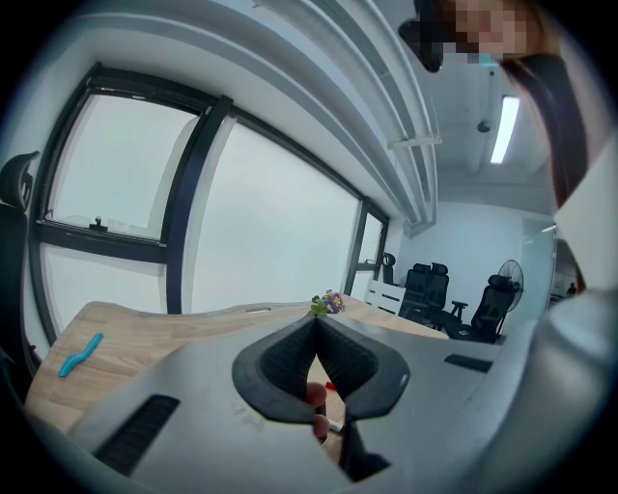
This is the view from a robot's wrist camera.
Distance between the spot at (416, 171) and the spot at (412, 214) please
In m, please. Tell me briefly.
Around 1.49 m.

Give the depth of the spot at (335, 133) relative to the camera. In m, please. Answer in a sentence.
I'd say 0.80 m.

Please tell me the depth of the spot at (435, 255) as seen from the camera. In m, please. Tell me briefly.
Roughly 2.40 m.

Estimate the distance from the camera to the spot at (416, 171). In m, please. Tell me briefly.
Roughly 1.19 m.

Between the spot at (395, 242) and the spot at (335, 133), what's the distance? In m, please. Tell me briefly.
~1.97 m

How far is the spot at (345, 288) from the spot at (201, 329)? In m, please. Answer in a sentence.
The distance is about 1.56 m.

